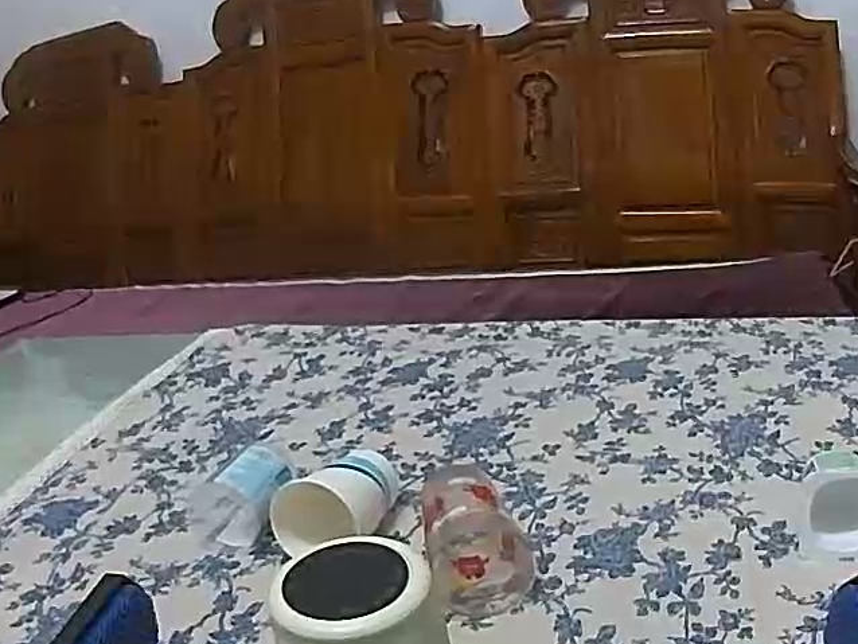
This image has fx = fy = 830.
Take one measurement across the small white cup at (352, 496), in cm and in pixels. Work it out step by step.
True size ~ 9.8 cm
Endpoints: (276, 534), (397, 474)
Size in pixels = sqrt((397 - 276)**2 + (534 - 474)**2) = 135 px
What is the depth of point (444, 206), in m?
1.661
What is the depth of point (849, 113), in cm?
149.5
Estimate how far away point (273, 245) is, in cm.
177.0
